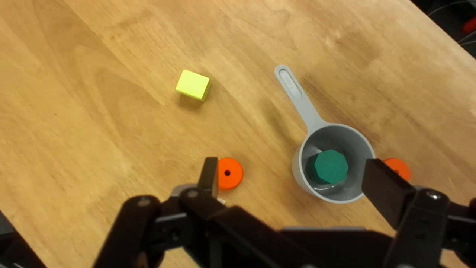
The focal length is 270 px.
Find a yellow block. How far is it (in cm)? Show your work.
Pixel: (194, 83)
Endpoints: (178, 80), (208, 90)
Span in pixels = sqrt((208 - 178)^2 + (90 - 80)^2) = 32 px
Actual span ≈ 3.7 cm
Distance from the camera = focal length * actual span / span in pixels = 270 * 3.7 / 32 = 31.2 cm
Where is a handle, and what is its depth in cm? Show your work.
Pixel: (314, 123)
Endpoints: (282, 65), (317, 128)
Span in pixels = sqrt((317 - 282)^2 + (128 - 65)^2) = 72 px
Actual span ≈ 8.3 cm
Distance from the camera = focal length * actual span / span in pixels = 270 * 8.3 / 72 = 31.1 cm
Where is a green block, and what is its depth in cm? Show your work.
Pixel: (326, 168)
Endpoints: (321, 152), (332, 183)
Span in pixels = sqrt((332 - 321)^2 + (183 - 152)^2) = 33 px
Actual span ≈ 3.7 cm
Distance from the camera = focal length * actual span / span in pixels = 270 * 3.7 / 33 = 30.3 cm
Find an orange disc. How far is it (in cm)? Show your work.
Pixel: (230, 169)
Endpoints: (230, 158), (230, 188)
Span in pixels = 188 - 158 = 30 px
Actual span ≈ 3.6 cm
Distance from the camera = focal length * actual span / span in pixels = 270 * 3.6 / 30 = 32.4 cm
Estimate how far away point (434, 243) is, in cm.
8.1
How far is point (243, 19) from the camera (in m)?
0.384
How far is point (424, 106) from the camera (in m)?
0.378
